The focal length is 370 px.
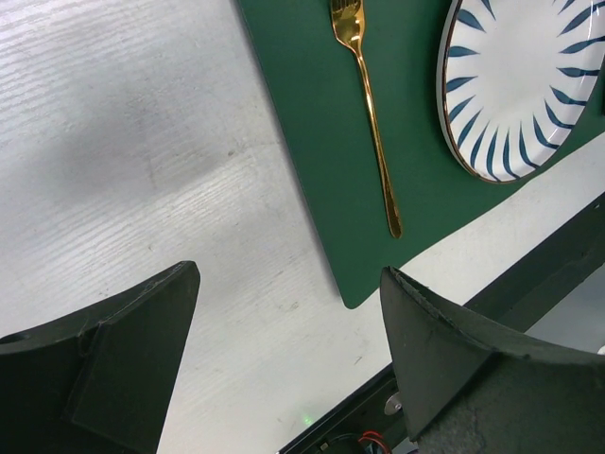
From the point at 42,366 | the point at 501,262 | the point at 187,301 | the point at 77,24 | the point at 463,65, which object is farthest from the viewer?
the point at 501,262

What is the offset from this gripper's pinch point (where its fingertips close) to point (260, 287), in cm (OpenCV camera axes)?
(-2.4, 2.3, 12.0)

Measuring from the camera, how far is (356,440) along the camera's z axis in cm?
36.6

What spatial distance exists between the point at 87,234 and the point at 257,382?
0.575 feet

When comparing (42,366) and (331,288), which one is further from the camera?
(331,288)

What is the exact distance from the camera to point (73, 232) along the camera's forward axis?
0.199 metres

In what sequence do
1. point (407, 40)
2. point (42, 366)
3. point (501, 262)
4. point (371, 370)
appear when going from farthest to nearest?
point (501, 262), point (371, 370), point (407, 40), point (42, 366)

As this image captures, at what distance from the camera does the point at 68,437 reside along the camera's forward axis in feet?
0.235

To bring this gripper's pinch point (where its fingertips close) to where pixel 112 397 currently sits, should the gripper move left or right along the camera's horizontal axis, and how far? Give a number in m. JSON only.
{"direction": "left", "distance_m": 0.038}

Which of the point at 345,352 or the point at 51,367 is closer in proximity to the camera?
the point at 51,367

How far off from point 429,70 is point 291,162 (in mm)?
126

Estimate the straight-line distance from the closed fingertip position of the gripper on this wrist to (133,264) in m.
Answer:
0.118

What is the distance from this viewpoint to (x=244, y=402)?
301 mm

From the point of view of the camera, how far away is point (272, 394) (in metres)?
0.313

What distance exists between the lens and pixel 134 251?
218 millimetres

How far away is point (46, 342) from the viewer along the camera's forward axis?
0.226 ft

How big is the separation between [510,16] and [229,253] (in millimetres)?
278

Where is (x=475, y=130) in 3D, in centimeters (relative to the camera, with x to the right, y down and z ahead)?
(14.3, -8.2, 30.2)

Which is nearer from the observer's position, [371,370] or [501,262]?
[371,370]

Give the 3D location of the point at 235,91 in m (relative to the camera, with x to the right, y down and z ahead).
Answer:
(-0.037, -0.081, 0.214)

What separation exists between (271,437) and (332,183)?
0.234m

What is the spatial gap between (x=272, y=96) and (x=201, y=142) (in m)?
0.050

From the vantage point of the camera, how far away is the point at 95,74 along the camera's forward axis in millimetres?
180

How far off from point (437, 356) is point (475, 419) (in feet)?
0.064

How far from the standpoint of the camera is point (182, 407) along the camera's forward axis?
273mm

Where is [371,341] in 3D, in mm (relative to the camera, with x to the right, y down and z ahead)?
(66, 104, 350)

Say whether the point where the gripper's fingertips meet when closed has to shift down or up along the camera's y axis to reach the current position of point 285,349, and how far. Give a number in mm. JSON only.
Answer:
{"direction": "down", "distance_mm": 79}
